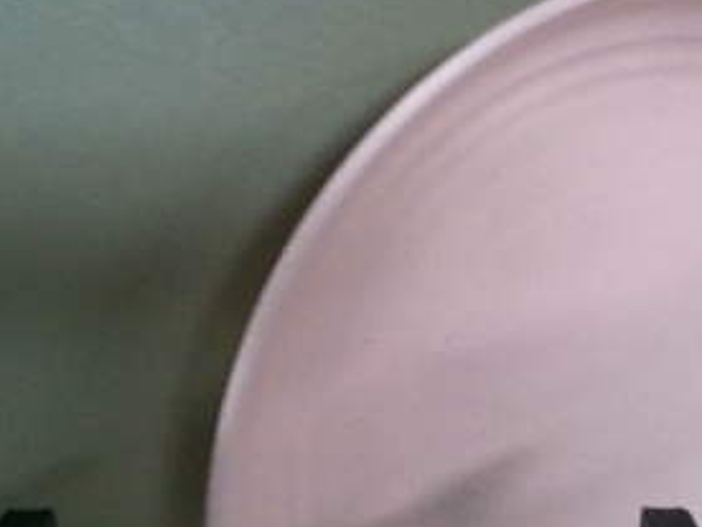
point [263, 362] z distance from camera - 6.6 inches
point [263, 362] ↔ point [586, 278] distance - 2.7 inches
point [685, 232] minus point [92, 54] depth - 1.3 inches
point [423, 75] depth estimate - 7.1 inches
